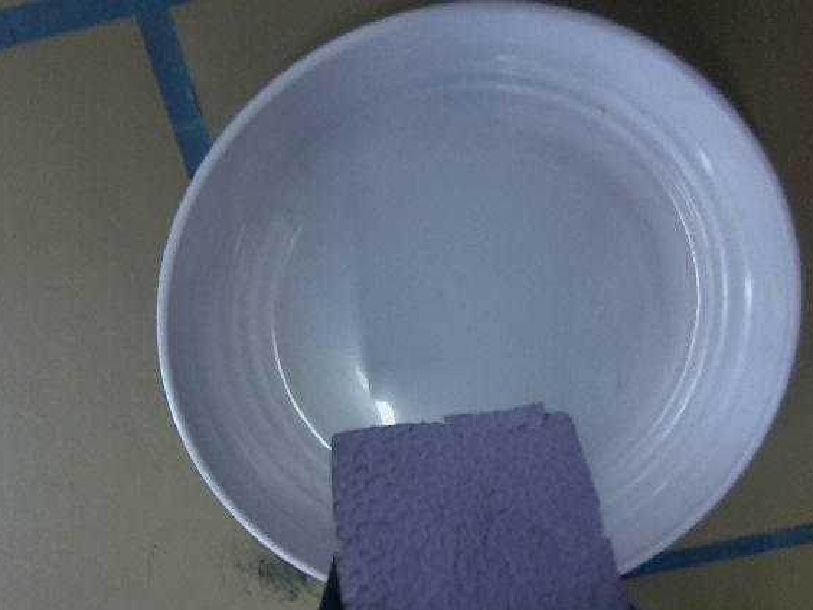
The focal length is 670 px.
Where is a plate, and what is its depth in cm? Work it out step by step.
Position in the image: (483, 231)
Endpoints: (158, 296), (801, 281)
Size in the image = √((801 - 158)² + (296 - 281)²) = 643 px
True size ≈ 19.2 cm
Distance = focal length · true size / size in the image = 670 · 19.2 / 643 = 20.0 cm
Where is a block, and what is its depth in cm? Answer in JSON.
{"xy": [469, 537], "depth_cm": 12.6}
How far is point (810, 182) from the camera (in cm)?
21.7
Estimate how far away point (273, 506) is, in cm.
23.0
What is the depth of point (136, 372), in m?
0.232
